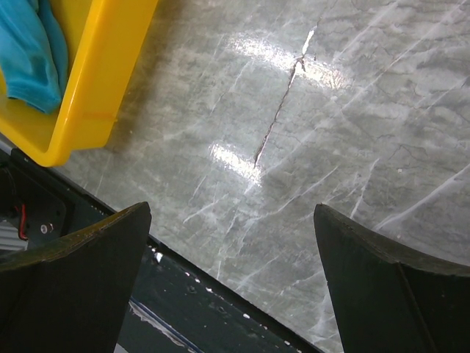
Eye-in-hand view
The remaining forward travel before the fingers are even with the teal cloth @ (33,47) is 17.8 centimetres.
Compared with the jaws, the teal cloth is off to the left.
